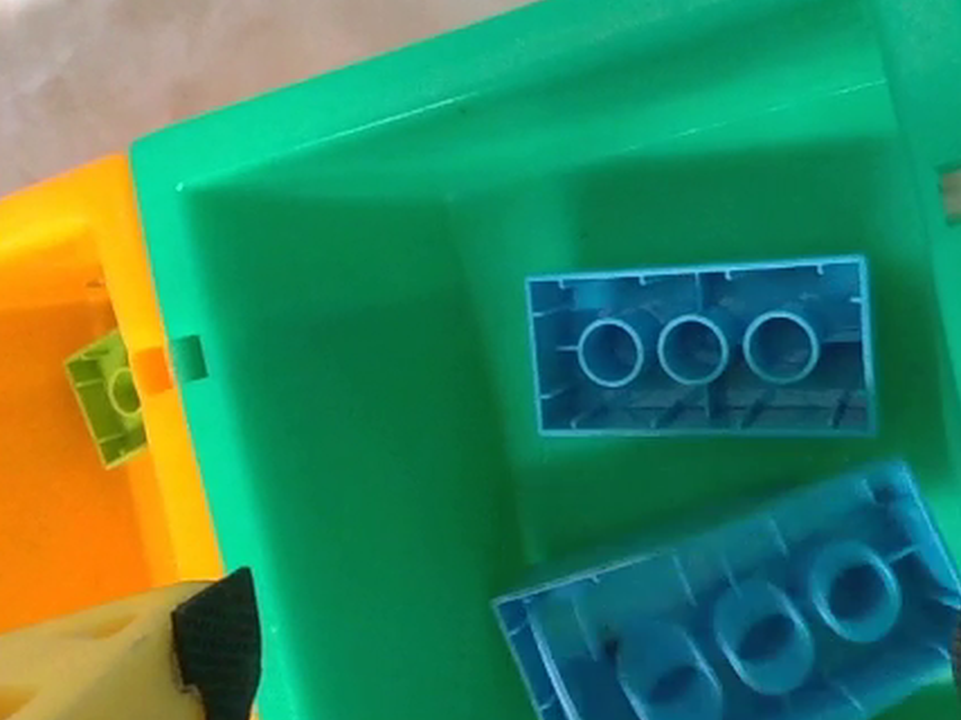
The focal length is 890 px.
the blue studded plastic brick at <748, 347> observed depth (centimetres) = 15.8
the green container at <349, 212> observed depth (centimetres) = 16.8
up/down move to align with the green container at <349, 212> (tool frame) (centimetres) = 1.3 up
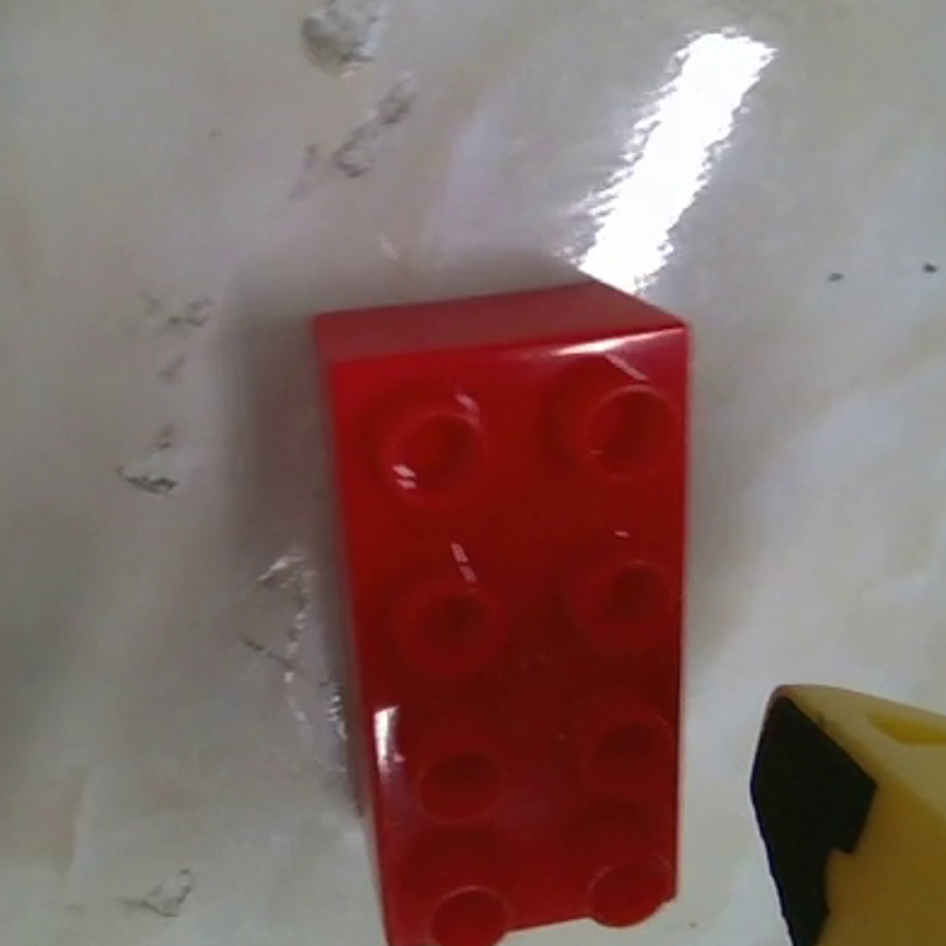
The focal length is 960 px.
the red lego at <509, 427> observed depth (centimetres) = 8.2
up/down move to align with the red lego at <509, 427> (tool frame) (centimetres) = 3.2 up
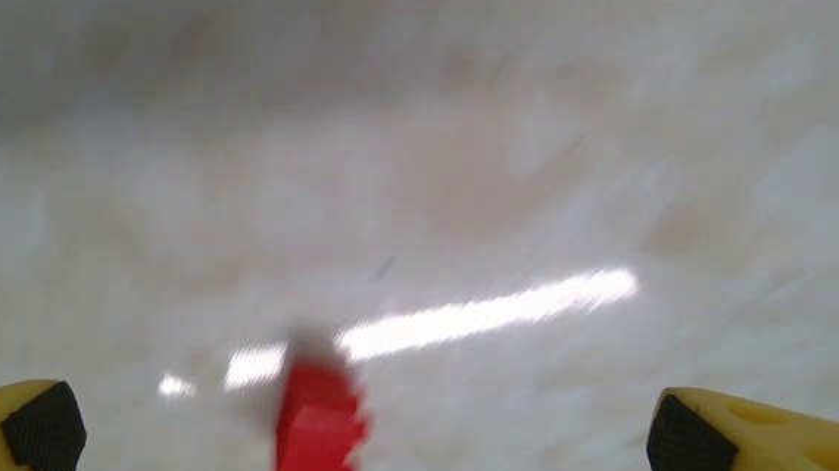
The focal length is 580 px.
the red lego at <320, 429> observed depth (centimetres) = 17.0
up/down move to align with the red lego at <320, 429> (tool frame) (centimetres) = 6.2 down
